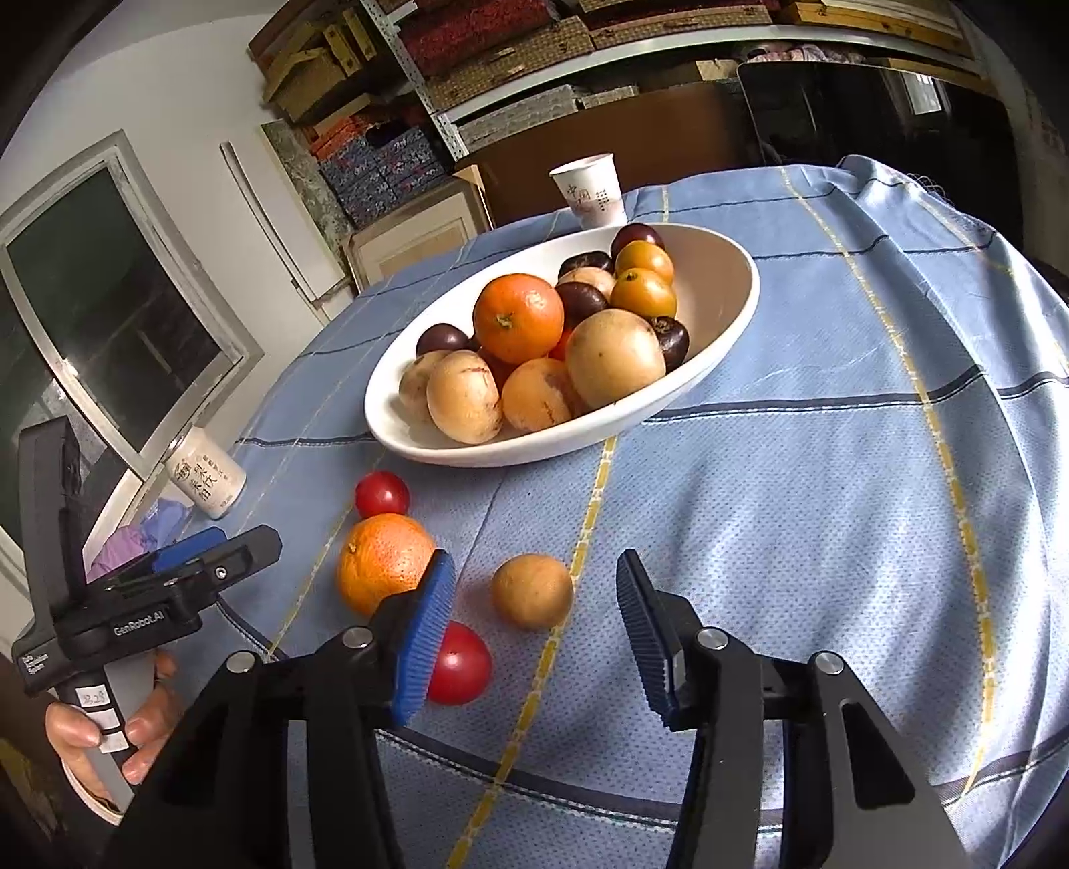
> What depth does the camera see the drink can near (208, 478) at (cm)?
about 31.0 centimetres
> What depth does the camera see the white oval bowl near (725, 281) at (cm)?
about 21.0 centimetres
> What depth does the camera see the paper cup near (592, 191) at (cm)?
about 36.8 centimetres
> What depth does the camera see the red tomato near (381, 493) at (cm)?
about 19.8 centimetres
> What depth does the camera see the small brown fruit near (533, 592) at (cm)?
about 13.2 centimetres
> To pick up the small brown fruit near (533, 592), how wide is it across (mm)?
about 29 millimetres
